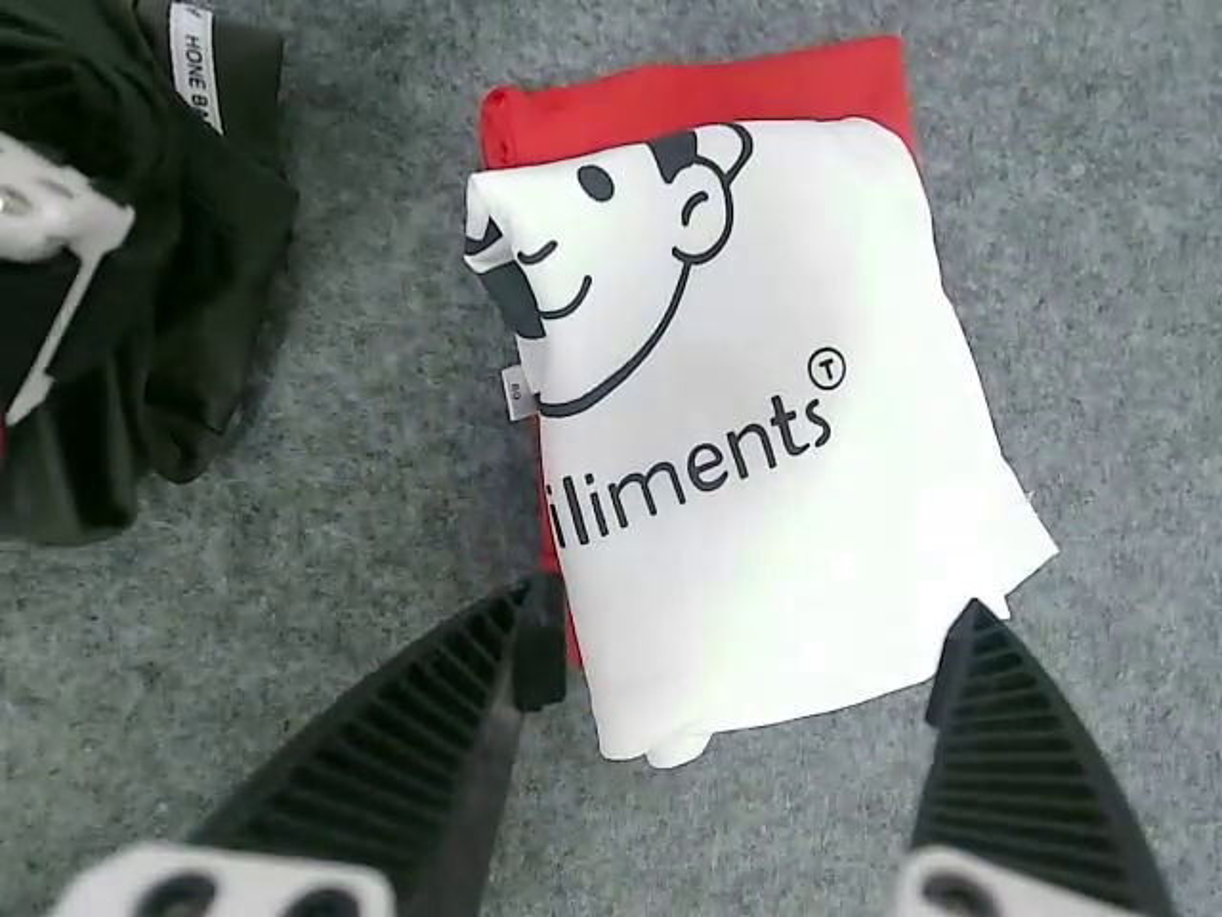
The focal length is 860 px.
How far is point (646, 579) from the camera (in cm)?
22.9
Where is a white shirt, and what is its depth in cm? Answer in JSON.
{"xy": [764, 383], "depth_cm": 23.6}
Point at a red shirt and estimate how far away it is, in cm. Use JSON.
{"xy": [726, 86], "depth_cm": 26.7}
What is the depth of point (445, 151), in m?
0.26
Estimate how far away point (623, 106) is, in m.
0.25
